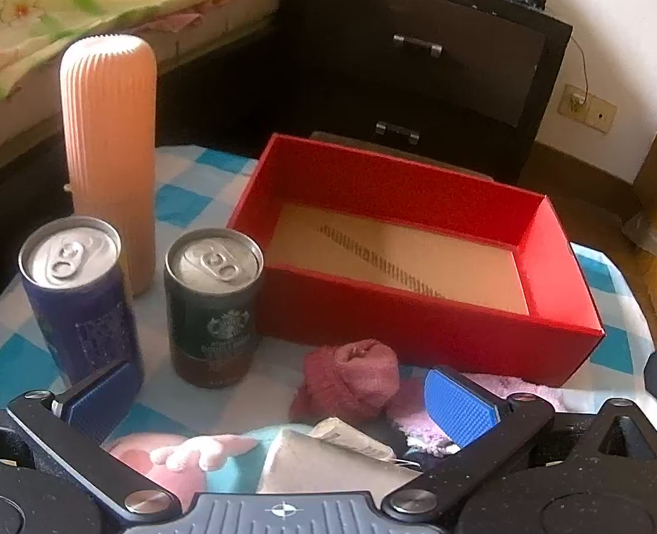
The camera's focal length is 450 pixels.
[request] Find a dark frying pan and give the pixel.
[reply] No dark frying pan visible
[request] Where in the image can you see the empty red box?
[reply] (411,250)
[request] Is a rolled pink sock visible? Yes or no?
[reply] Yes
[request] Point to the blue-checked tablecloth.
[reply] (188,208)
